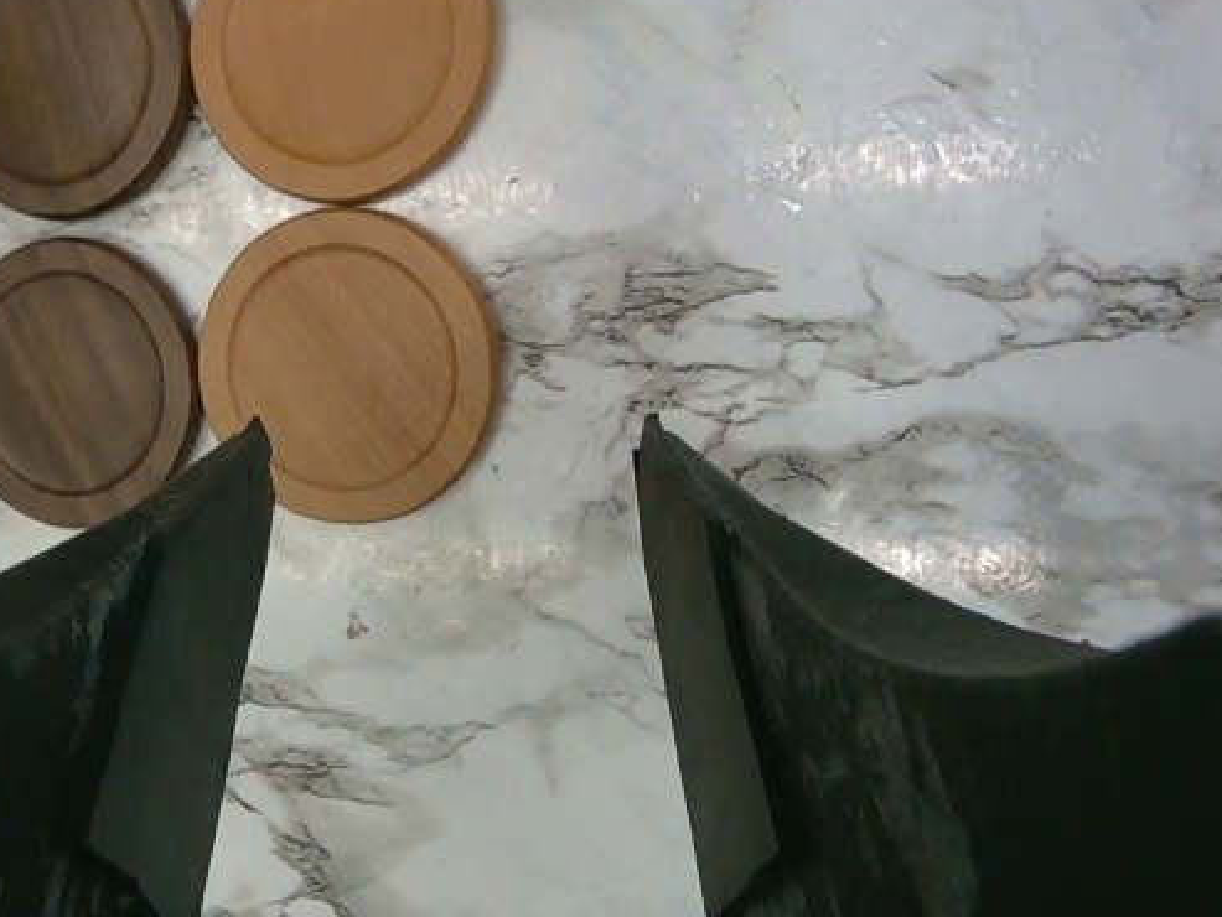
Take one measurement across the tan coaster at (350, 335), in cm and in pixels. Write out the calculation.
Physical span ≈ 8.8 cm
Opposite edges: (241, 254), (458, 471)
Span in the image = √((458 − 241)² + (471 − 254)²) = 307 px
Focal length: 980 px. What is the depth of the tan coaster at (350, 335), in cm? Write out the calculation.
Distance from the camera = focal length × physical span / span in the image = 980 × 8.8 / 307 = 28.1 cm
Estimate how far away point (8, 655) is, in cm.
7.1
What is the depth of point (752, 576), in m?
0.088
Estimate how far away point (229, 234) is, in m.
0.289
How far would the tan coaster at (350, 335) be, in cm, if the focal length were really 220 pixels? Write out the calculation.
Distance from the camera = focal length × physical span / span in the image = 220 × 8.8 / 307 = 6.3 cm
